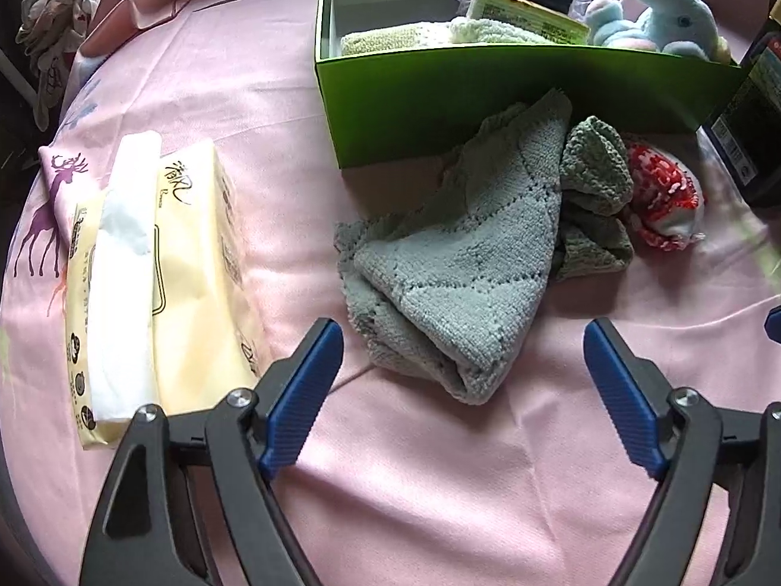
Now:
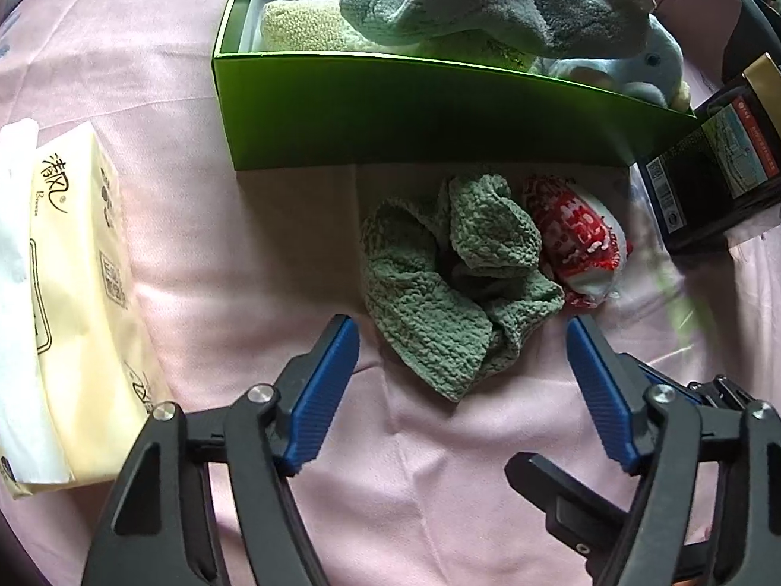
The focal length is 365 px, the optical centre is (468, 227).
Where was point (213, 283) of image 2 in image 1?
[325, 260]
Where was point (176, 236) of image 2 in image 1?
[290, 226]
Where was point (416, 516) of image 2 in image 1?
[524, 465]
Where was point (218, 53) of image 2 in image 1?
[319, 59]
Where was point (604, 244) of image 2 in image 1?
[682, 185]
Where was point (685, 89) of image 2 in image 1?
[722, 42]
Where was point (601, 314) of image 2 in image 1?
[691, 257]
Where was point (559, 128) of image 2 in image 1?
[617, 95]
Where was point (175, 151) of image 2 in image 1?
[282, 161]
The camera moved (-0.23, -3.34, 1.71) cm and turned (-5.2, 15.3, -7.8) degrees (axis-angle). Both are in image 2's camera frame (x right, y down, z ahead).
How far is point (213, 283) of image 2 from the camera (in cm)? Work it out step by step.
Match in image 1: (325, 260)
Lens distortion: too large to triangulate
Estimated depth ≈ 12.1 cm
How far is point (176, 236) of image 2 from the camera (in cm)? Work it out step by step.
Match in image 1: (290, 226)
Lens distortion: too large to triangulate
Estimated depth ≈ 11.9 cm
